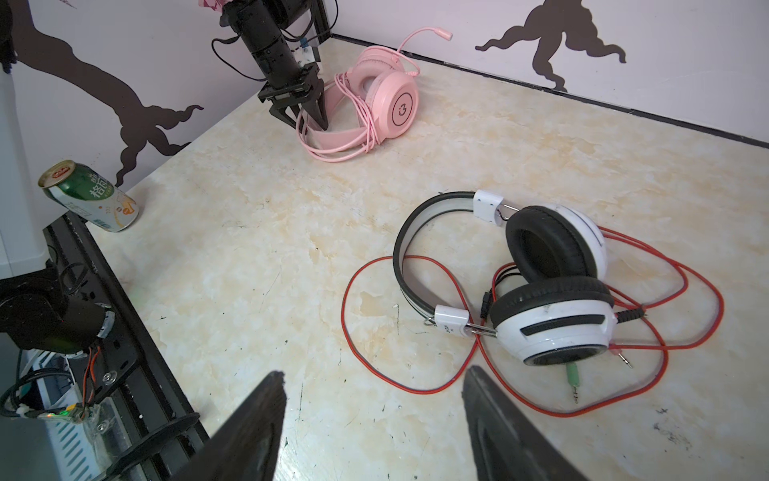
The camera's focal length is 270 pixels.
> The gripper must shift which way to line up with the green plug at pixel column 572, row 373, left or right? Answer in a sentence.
To grasp the green plug at pixel column 572, row 373, the jaws have to slide right.
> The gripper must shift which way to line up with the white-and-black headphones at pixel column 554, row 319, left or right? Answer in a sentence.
To grasp the white-and-black headphones at pixel column 554, row 319, the jaws have to slide right.
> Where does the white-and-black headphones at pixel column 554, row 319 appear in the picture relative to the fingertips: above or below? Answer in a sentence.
The white-and-black headphones at pixel column 554, row 319 appears above the fingertips in the picture.
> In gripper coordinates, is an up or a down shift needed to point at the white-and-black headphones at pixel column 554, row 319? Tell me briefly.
Shift down.
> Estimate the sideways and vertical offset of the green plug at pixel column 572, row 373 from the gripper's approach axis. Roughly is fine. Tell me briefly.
Shift 20 cm to the right and 16 cm down.
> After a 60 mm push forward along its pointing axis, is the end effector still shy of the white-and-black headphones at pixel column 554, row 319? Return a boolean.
true
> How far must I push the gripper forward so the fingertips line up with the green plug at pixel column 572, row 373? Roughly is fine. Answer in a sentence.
The green plug at pixel column 572, row 373 lies ahead of the gripper tips, along the gripper axis, by 12 cm.
